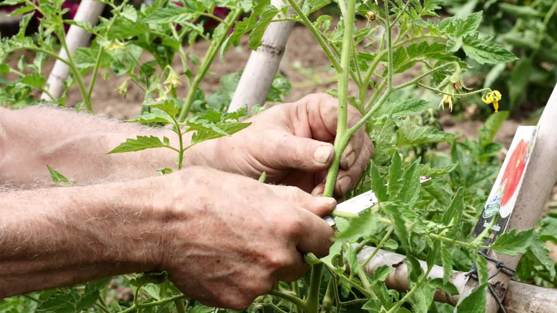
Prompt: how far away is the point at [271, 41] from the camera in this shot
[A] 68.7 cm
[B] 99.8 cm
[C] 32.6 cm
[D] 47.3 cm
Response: [B]

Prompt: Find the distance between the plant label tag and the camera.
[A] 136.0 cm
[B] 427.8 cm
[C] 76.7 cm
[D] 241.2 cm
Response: [C]

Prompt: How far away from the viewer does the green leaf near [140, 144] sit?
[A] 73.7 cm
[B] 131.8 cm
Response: [A]

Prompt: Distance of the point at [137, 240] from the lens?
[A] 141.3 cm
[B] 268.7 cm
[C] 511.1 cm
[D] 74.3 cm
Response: [D]

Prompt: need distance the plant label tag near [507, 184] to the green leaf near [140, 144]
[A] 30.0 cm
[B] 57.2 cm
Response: [A]

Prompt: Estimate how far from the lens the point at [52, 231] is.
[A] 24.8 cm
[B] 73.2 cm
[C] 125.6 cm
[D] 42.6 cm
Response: [B]

